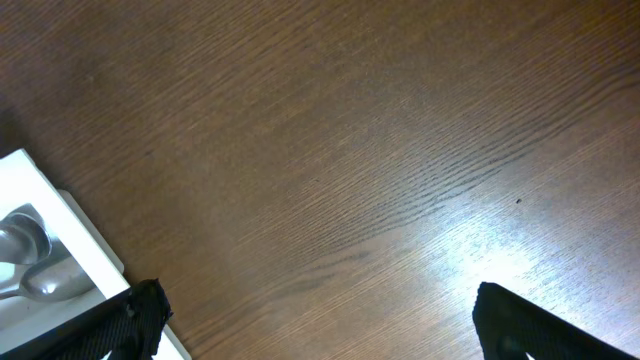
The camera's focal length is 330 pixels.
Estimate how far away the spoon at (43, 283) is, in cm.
26.4
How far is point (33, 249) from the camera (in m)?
0.246
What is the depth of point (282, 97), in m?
0.251
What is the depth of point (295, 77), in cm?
24.9
